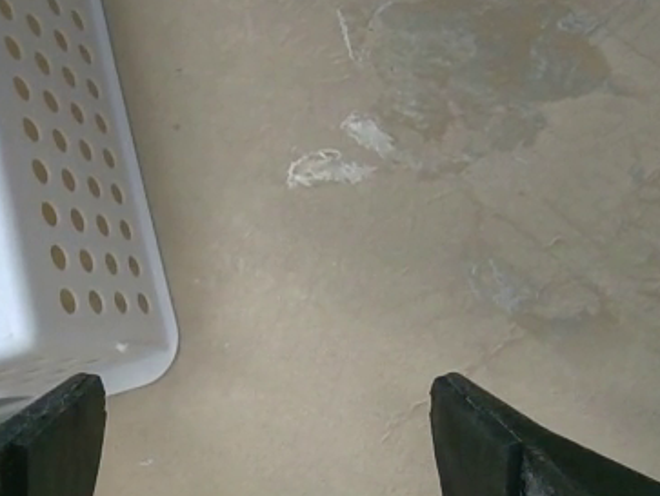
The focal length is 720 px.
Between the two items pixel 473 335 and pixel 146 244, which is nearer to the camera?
pixel 473 335

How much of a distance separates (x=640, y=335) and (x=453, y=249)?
0.221 feet

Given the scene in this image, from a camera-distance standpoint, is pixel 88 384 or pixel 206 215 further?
pixel 206 215

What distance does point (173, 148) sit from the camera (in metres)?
0.289

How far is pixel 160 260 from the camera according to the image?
0.285 meters

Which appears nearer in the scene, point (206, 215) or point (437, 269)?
point (437, 269)

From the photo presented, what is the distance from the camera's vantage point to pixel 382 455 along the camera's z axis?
256mm

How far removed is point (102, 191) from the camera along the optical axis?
0.267m

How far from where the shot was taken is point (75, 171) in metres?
0.252

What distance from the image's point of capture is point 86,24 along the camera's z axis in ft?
0.961

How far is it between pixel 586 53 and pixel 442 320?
10.3cm

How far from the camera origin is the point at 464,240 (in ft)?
0.847

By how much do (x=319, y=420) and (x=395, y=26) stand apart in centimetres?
14.8

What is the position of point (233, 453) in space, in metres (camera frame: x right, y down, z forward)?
(-0.037, 0.080, 0.269)

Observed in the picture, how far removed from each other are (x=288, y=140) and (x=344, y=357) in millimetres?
85

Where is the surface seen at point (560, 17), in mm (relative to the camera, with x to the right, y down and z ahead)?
(79, -79, 259)

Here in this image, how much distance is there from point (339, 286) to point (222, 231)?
5.1cm

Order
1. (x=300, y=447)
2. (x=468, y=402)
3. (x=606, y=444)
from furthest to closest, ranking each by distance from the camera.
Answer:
(x=300, y=447) > (x=606, y=444) > (x=468, y=402)

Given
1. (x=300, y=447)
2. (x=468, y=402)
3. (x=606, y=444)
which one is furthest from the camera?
(x=300, y=447)

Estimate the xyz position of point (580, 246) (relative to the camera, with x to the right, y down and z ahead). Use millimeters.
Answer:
(84, 0, 249)

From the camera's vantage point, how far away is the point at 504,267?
0.254m

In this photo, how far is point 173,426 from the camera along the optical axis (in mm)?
276

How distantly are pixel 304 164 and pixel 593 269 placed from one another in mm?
109
